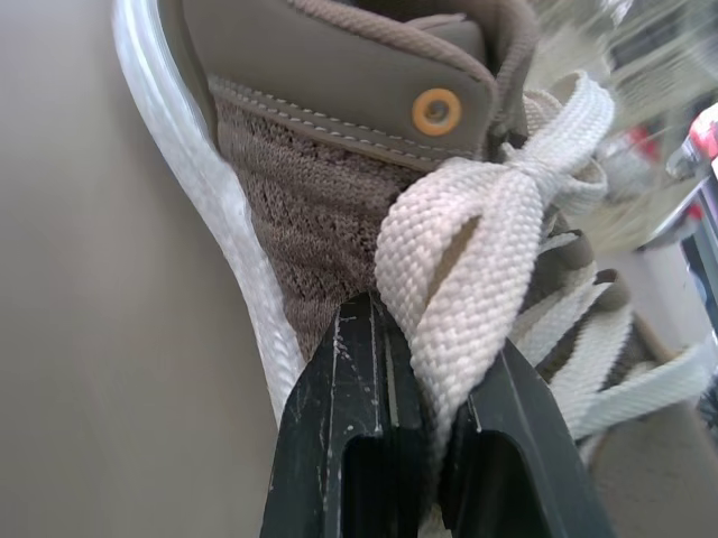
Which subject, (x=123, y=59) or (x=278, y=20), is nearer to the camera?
(x=278, y=20)

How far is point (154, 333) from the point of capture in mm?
128

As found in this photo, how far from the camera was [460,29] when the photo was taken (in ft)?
0.251

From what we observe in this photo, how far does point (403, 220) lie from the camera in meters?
0.069

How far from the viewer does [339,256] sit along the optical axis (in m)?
0.091

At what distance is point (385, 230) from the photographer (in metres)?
0.071

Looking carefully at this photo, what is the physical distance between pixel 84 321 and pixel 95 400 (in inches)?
0.84

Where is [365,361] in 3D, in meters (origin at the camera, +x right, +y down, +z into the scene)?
(0.001, 0.014, 0.063)

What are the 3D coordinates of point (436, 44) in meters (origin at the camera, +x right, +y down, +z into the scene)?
(0.012, -0.035, 0.070)

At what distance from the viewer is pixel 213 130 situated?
0.120 metres

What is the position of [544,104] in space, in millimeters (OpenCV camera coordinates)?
(42, -37, 101)

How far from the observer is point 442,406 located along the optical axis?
0.199ft

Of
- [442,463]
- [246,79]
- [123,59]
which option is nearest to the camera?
[442,463]

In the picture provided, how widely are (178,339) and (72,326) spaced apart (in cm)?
2.7

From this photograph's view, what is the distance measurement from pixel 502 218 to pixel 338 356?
32mm

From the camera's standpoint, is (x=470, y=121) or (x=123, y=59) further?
(x=123, y=59)

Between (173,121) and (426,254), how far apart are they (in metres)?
0.097

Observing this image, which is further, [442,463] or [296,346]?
[296,346]

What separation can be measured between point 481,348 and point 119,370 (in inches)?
4.01

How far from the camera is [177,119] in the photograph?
127mm

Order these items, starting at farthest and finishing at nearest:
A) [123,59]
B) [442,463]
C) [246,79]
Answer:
[123,59]
[246,79]
[442,463]

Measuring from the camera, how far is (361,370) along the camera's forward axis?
0.203 ft

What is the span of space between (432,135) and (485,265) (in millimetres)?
27
